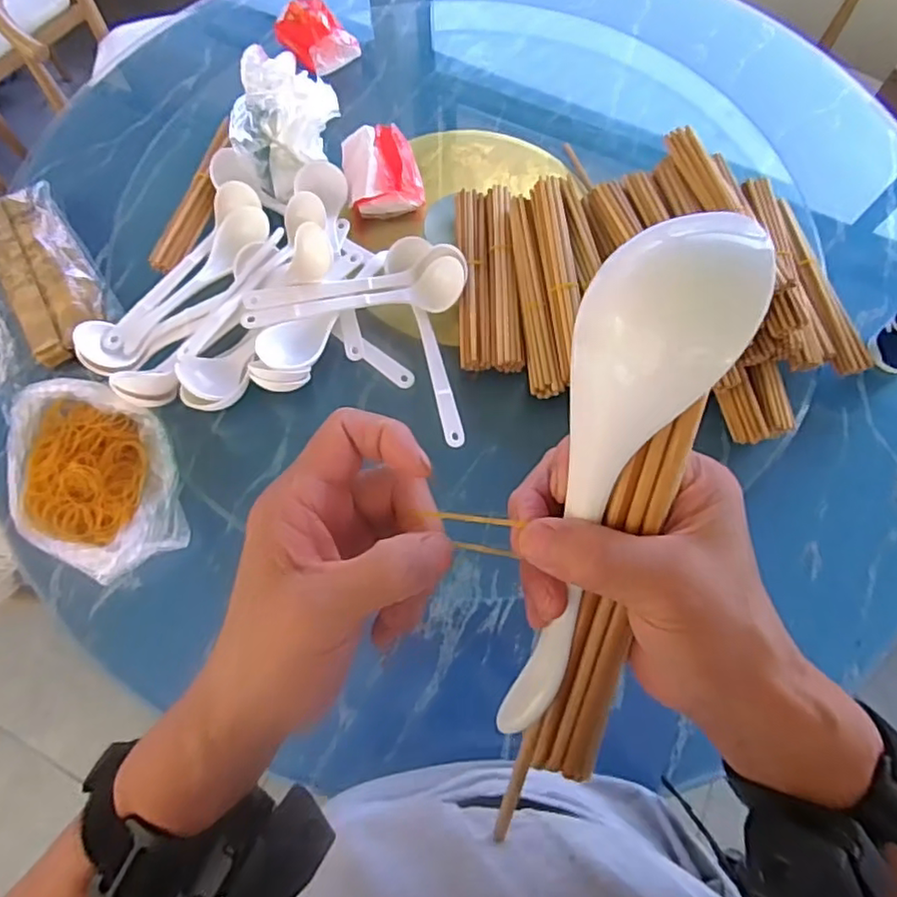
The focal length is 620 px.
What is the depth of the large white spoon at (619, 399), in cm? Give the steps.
Opposite edges: (770, 238), (498, 731)
Actual size parallel to the image plane ≈ 23.1 cm
Size in pixels = √((770 − 498)² + (731 − 238)²) = 563 px
Distance from the camera = focal length × actual size ÷ size in pixels = 620 × 23.1 ÷ 563 = 25.4 cm
